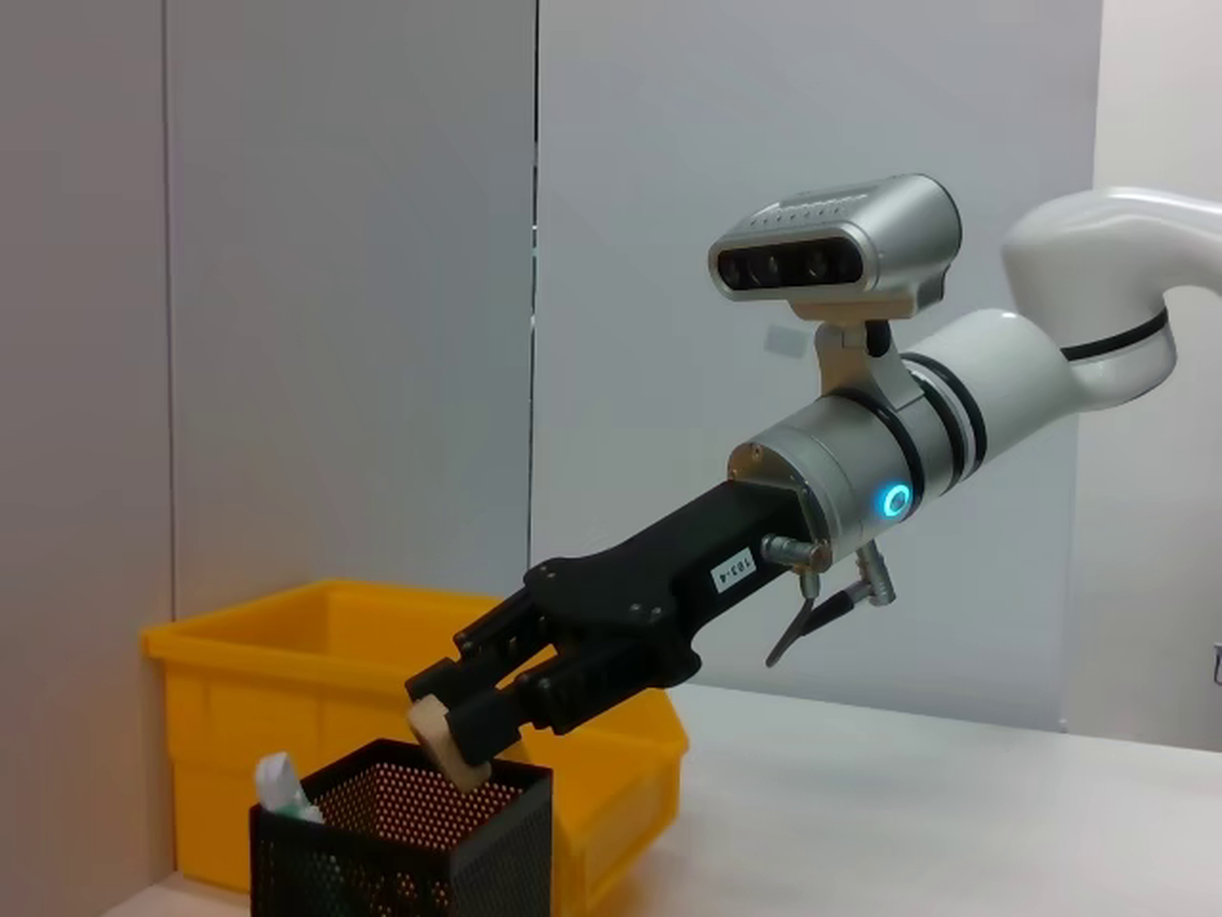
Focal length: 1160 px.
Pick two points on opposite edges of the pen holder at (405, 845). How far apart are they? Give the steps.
Actual size ≈ 9.7 cm
Edge pixels: (251, 828), (550, 828)
Size in the image = 550 - 251 = 299 px
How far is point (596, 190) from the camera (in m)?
0.880
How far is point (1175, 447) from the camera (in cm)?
235.5
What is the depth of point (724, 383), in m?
0.868
